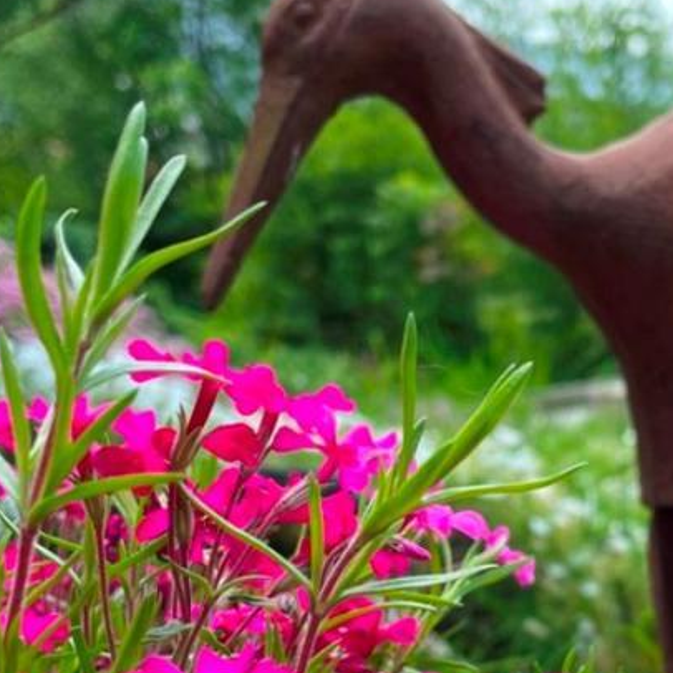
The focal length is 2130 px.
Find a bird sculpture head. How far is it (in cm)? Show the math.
Position in the image: (348, 63)
Endpoints: (201, 285), (448, 7)
Size in the image = √((448 − 201)² + (285 − 7)²) = 372 px
True size ≈ 16.2 cm
Depth = focal length × true size / size in the image = 2130 × 16.2 / 372 = 92.8 cm
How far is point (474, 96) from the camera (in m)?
0.938
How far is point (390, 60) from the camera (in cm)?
93.4
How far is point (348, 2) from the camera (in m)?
0.921
